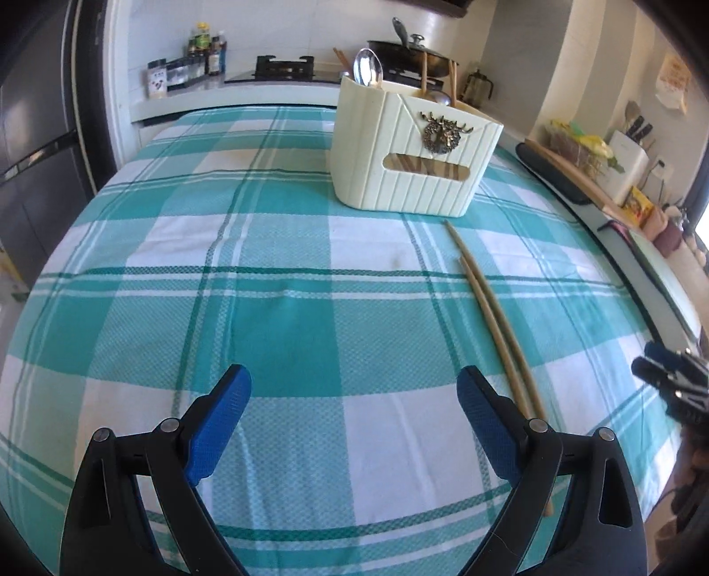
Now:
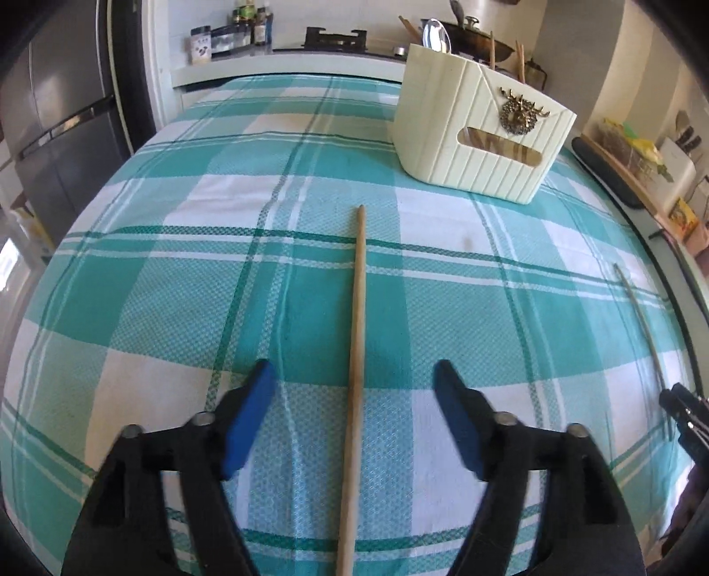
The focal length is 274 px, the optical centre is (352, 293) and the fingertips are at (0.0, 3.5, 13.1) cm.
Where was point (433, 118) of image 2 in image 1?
[359, 149]
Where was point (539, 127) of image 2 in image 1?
[464, 144]
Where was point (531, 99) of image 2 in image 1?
[453, 118]
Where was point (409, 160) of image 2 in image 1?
[342, 189]
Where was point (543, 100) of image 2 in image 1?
[466, 117]
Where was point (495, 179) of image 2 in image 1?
[425, 197]
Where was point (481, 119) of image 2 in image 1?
[404, 144]
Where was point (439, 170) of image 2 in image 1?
[369, 196]
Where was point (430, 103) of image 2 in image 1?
[356, 134]
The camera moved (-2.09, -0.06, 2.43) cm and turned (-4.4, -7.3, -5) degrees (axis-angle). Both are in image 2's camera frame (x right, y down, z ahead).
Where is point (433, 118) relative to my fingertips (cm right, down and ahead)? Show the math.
Match in image 1: (359, 149)
Lens distortion: too large to triangulate
Depth: about 18.6 cm
Right of the camera: about 6.7 cm
Down from the camera: about -14.4 cm
Offset = (right, down, depth) - fingertips = (6.7, -14.4, 18.6) - (0.0, 3.5, 13.1) = (6.7, -17.9, 5.5) cm
Is that point where the fingertips would close? no
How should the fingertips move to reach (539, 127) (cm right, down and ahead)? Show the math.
Match in image 1: (464, 144)
Lens distortion: too large to triangulate
Depth: about 16.9 cm
Right of the camera: about 16.9 cm
Down from the camera: about -14.9 cm
Offset = (right, down, depth) - fingertips = (16.9, -14.9, 16.9) - (0.0, 3.5, 13.1) = (16.9, -18.4, 3.8) cm
Is that point where the fingertips would close? no
